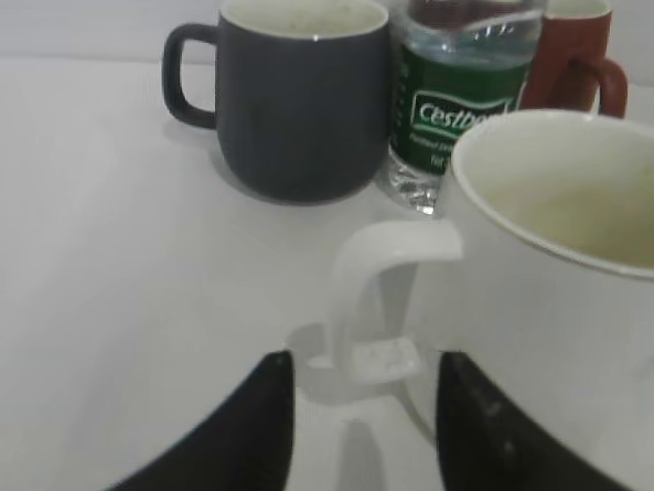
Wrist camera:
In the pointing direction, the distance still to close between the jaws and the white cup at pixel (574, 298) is 6mm.
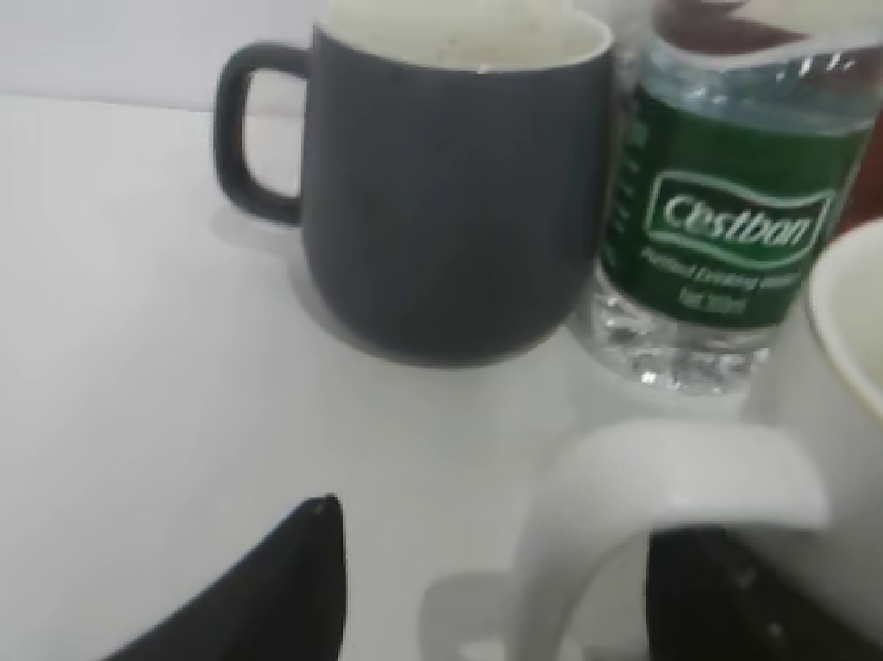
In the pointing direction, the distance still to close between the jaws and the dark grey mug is 83mm.
